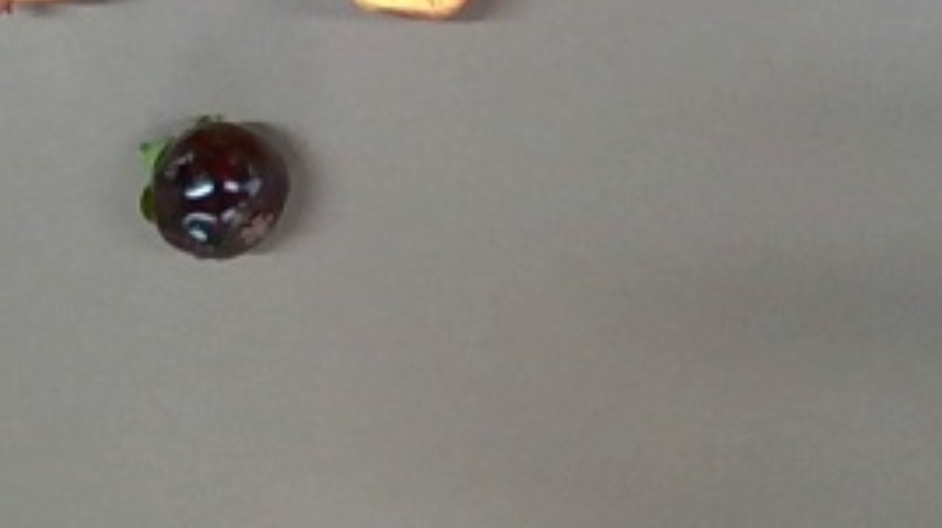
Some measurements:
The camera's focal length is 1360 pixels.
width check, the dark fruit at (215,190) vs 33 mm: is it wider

yep

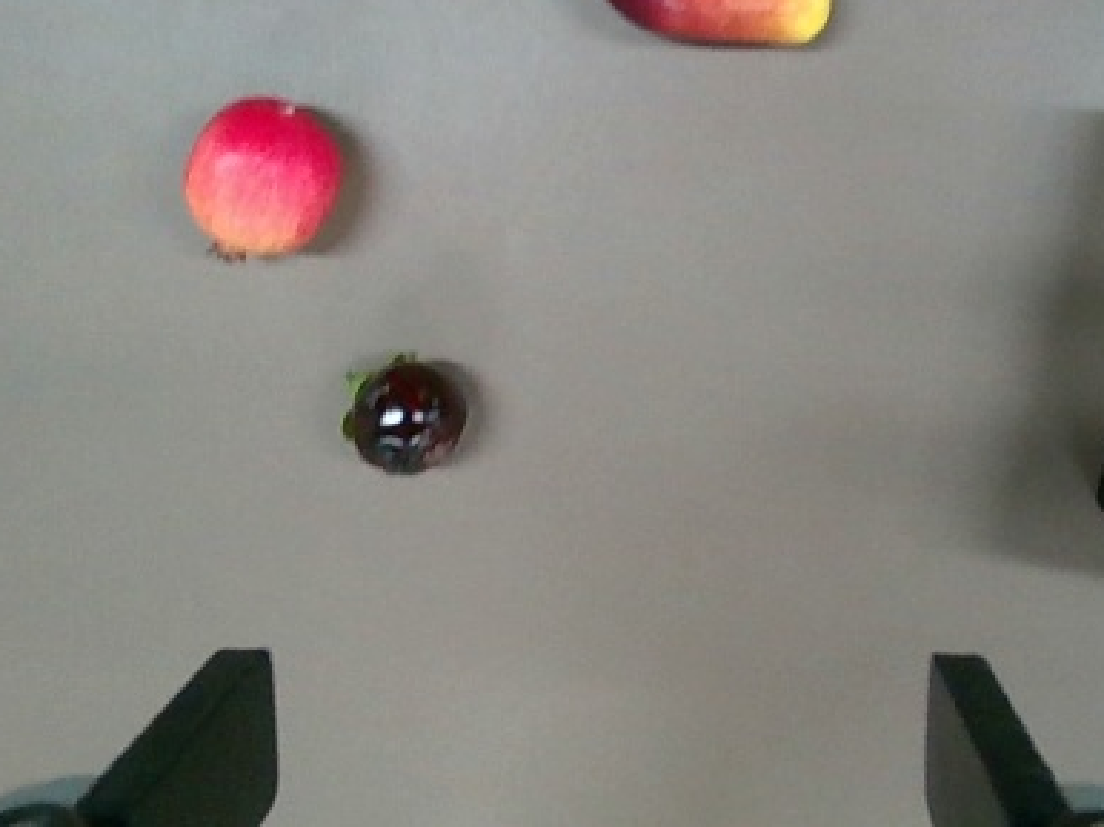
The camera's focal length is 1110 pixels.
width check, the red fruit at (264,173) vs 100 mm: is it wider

nope

